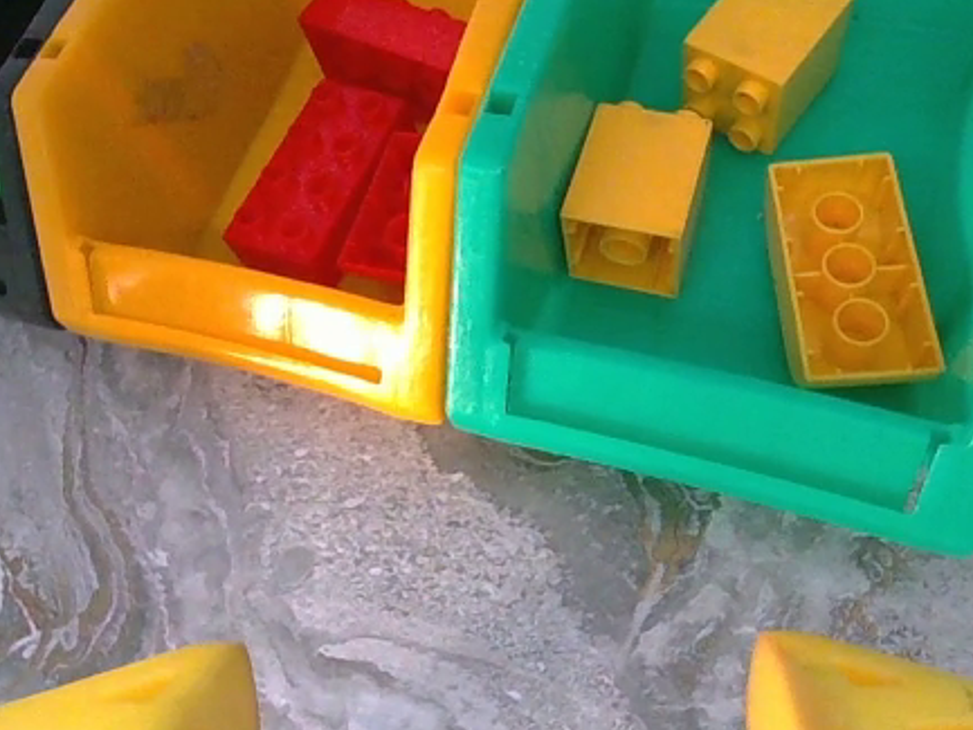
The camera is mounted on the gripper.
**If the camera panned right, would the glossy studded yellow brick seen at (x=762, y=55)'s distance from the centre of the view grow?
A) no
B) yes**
A)

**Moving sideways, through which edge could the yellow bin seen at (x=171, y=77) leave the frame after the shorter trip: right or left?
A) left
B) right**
A)

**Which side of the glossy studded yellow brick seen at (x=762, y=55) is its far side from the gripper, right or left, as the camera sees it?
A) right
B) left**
A)

